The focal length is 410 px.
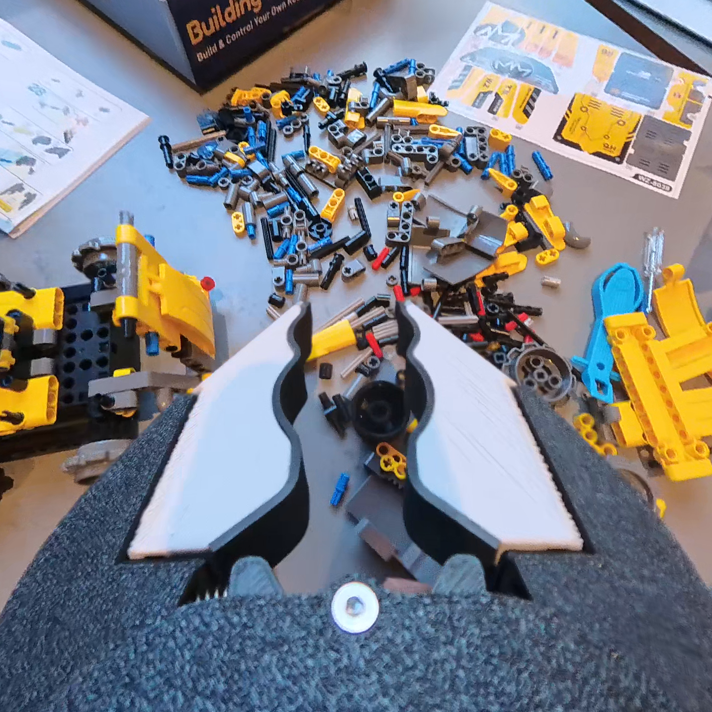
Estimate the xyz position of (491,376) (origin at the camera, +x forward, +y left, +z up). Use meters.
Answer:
(0.099, -0.034, -0.005)

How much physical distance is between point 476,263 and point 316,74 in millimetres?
196

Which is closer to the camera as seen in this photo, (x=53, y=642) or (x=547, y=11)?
(x=53, y=642)

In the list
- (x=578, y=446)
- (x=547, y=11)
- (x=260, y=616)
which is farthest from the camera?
(x=547, y=11)

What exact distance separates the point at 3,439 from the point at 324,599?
228 mm

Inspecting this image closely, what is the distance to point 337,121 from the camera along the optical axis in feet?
0.93

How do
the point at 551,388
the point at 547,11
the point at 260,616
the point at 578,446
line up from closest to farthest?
the point at 260,616
the point at 578,446
the point at 551,388
the point at 547,11

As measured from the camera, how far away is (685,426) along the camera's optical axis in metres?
0.20

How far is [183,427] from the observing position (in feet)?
0.28

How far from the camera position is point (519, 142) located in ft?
0.94

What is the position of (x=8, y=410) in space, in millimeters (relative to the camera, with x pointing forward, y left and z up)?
(181, 153, -23)

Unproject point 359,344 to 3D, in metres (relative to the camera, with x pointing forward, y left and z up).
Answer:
(0.234, -0.003, 0.008)

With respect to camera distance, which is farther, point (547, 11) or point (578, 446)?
point (547, 11)

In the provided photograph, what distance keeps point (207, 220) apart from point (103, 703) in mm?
267

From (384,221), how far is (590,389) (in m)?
0.16

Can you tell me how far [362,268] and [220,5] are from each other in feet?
0.67

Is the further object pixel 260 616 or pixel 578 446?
pixel 578 446

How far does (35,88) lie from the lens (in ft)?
0.98

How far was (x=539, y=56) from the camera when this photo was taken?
31.4 cm

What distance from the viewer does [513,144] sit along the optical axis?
28.7cm

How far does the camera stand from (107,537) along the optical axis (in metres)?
0.06

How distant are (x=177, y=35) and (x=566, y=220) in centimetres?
28.3

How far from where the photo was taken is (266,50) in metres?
0.32
